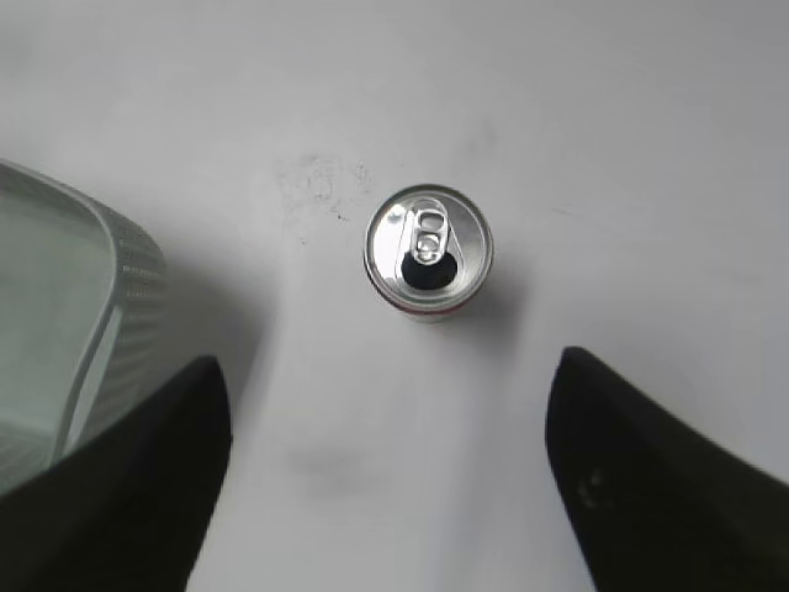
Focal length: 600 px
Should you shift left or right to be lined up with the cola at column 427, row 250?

right

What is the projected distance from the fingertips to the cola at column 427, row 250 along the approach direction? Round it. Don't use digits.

five inches

